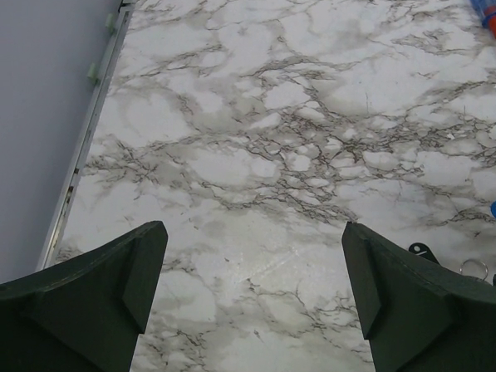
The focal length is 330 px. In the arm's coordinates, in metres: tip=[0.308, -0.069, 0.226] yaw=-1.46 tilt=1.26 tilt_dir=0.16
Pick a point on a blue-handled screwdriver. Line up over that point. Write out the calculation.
Blue-handled screwdriver: at (490, 18)
Where the gripper would land: (291, 280)
Error right in the picture: about 0.253 m
Error up in the picture: about 0.301 m
Picture right, in the arm's axes = (cos(yaw), sin(yaw)) = (cos(-1.46), sin(-1.46)) = (0.111, -0.994)
Picture up, in the arm's axes = (-sin(yaw), cos(yaw)) = (0.994, 0.111)
Move = error right * picture right + error up * picture up = 0.253 * (0.111, -0.994) + 0.301 * (0.994, 0.111) = (0.327, -0.218) m
Target = tip + move = (0.308, -0.069) + (0.327, -0.218) = (0.635, -0.287) m
Distance to move = sqrt(0.327^2 + (-0.218)^2) = 0.393 m
Already lined up (within 0.02 m)? 0.393 >= 0.02, so no
